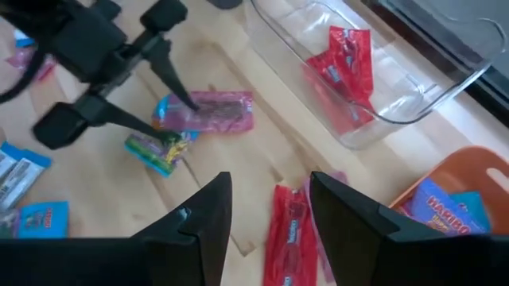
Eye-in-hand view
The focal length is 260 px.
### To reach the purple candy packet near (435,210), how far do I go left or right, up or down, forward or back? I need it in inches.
Right 6.8 inches, down 3.9 inches, forward 4.8 inches.

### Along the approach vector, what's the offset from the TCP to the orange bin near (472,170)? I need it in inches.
6.0 inches.

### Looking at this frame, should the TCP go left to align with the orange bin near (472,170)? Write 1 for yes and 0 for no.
0

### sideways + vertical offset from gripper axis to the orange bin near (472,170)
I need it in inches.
Right 8.8 inches, down 2.7 inches.

